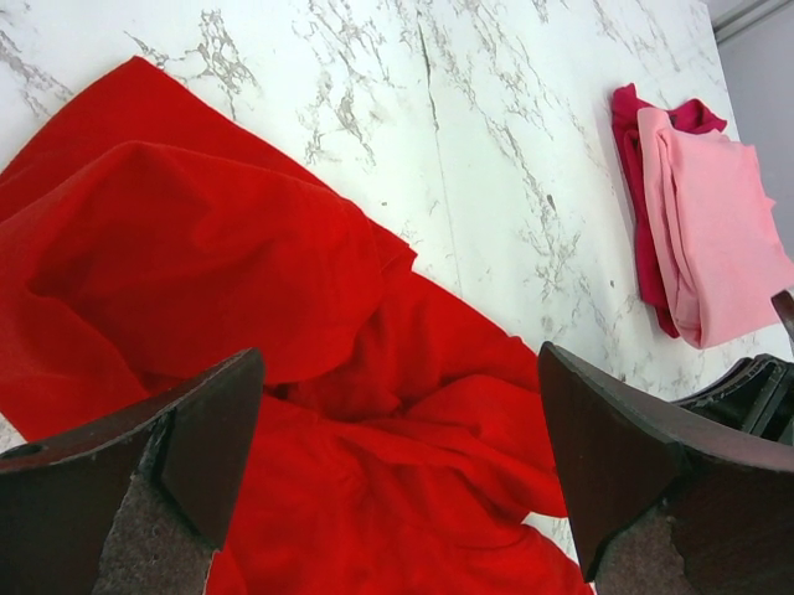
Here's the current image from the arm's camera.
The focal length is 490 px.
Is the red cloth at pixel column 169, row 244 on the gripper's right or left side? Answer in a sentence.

Relative to the end effector, the red cloth at pixel column 169, row 244 falls on the left.

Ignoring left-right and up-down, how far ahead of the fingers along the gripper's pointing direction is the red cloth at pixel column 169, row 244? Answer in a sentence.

Counting only the direction the gripper points, the red cloth at pixel column 169, row 244 is ahead of the jaw tips by 67 mm.

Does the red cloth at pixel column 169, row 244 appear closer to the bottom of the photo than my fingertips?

No.

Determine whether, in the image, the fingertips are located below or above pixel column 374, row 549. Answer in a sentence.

In the image, the fingertips are above pixel column 374, row 549.

